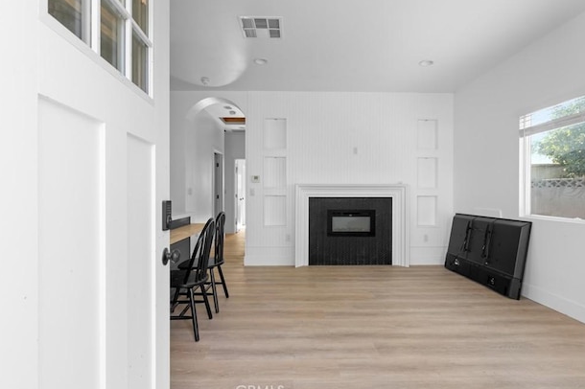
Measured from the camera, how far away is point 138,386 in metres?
1.04

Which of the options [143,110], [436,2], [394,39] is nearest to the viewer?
[143,110]

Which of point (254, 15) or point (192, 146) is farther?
point (192, 146)

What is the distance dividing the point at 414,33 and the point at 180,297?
3461mm

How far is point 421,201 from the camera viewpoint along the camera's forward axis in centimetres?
516

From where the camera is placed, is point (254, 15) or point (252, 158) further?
point (252, 158)

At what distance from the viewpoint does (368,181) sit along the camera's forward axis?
5.11 m

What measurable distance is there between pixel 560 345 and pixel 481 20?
2.63 meters

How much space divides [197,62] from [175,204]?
235 centimetres

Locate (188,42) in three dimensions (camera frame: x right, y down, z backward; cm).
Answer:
(-102, -149, -327)

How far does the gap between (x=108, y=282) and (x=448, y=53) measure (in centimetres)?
386

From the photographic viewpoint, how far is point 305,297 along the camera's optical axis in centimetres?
338

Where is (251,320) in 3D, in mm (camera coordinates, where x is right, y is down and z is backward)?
(-336, 1044, -2750)

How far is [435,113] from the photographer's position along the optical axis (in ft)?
16.7

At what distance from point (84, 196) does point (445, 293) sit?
12.0 feet

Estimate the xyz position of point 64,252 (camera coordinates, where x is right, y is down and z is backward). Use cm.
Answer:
(-46, 12, -67)

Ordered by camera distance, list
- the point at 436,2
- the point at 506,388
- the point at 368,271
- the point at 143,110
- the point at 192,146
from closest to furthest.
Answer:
the point at 143,110
the point at 506,388
the point at 436,2
the point at 368,271
the point at 192,146

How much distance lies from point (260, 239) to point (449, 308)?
2802 mm

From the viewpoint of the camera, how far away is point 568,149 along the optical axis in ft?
10.0

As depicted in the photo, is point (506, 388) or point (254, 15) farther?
point (254, 15)

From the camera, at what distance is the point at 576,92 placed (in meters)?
2.88

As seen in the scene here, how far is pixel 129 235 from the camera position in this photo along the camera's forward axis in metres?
0.97

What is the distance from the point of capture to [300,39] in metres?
3.24
